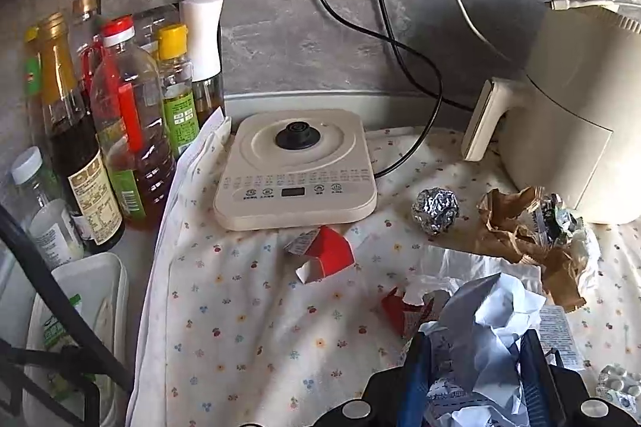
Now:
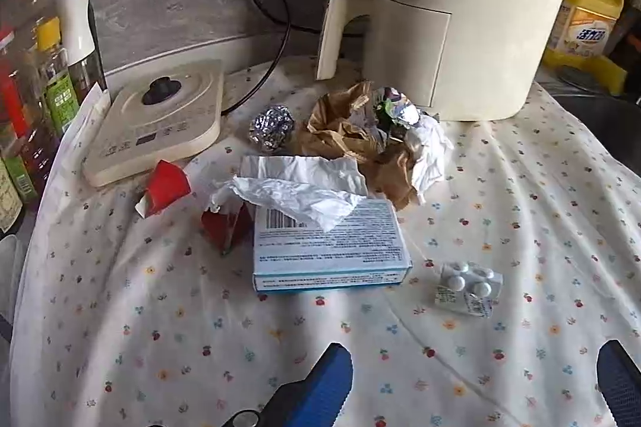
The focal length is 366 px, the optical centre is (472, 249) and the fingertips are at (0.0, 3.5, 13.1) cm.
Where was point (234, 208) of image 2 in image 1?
[427, 301]
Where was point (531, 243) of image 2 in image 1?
out of view
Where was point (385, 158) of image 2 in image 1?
[551, 264]
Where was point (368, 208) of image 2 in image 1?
[547, 314]
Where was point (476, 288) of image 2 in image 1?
[631, 390]
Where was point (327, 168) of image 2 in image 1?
[509, 271]
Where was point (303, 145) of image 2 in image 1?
[478, 241]
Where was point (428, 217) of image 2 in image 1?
[582, 320]
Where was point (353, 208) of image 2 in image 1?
[539, 314]
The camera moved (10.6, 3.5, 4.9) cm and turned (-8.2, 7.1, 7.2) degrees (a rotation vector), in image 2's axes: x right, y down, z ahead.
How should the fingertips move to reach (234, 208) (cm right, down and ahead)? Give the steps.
In image 1: (427, 301)
Lens distortion: too large to triangulate
Depth by eye ≈ 22.9 cm
Right of the camera ≈ -17.7 cm
Down from the camera ≈ -3.1 cm
Offset = (right, down, depth) − fingertips = (-17.7, -3.1, 22.9) − (0.0, 3.5, 13.1) = (-17.7, -6.6, 9.8) cm
If I closed now, would that point be between the fingertips? no
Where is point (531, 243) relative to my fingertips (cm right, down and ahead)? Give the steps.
In image 1: out of view, so can't triangulate
Depth by eye ≈ 31.5 cm
Right of the camera = (x − centre x) × depth / focal length = (531 − 472) × 31.5 / 366 = 5.1 cm
Down from the camera = (y − centre y) × depth / focal length = (243 − 249) × 31.5 / 366 = -0.5 cm
Offset = (right, down, depth) − fingertips = (5.1, -0.5, 31.5) − (0.0, 3.5, 13.1) = (5.1, -4.0, 18.4) cm
If I closed now, would that point be between the fingertips? no
